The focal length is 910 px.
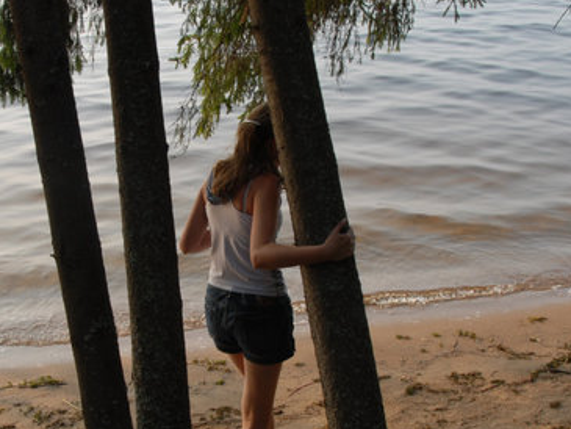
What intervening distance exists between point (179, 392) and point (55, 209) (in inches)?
41.8

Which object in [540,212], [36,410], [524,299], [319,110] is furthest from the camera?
[540,212]

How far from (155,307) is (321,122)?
1.02 metres

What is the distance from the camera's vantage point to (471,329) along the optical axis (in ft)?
27.9

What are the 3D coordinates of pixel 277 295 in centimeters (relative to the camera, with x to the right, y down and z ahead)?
(-4, 40, 452)

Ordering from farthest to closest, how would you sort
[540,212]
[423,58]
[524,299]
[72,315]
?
[423,58] > [540,212] > [524,299] > [72,315]

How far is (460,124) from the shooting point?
17063 millimetres

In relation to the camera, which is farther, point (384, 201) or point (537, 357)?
point (384, 201)

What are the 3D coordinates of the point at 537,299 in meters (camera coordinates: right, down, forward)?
(2.59, 0.89, 9.57)

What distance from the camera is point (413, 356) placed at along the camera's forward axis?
7658mm

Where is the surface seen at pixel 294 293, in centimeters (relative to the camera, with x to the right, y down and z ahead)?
(10, 85, 977)

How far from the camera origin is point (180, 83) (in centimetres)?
2051

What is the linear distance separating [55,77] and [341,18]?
3.56 m

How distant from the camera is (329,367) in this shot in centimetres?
384

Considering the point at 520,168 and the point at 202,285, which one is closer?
the point at 202,285

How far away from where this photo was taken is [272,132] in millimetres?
4168

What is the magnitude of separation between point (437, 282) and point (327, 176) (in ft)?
21.9

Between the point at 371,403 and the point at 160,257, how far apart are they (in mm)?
1111

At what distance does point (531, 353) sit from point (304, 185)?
442cm

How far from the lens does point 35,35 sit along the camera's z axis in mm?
2945

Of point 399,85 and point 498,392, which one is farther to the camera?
point 399,85

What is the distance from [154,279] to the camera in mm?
3529

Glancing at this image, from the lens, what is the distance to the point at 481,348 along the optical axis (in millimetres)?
7807
